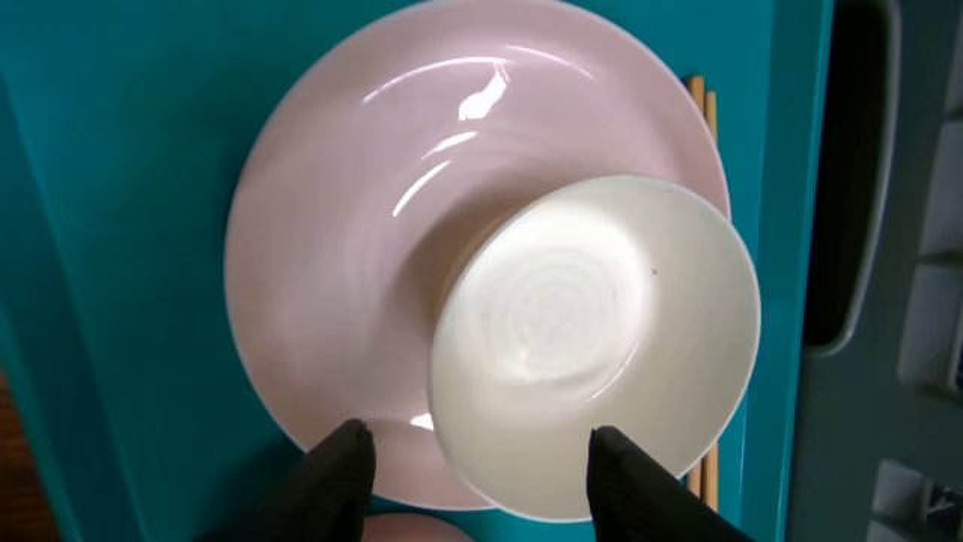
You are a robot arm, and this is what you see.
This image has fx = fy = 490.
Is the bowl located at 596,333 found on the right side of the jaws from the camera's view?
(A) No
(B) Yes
(B)
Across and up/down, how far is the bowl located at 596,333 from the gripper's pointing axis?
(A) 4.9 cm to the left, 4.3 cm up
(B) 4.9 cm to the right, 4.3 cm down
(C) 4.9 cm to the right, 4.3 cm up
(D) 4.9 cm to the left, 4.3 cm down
(B)
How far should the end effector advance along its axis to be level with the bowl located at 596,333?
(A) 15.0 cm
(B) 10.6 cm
(B)
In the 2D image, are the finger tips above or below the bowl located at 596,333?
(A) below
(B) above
(A)
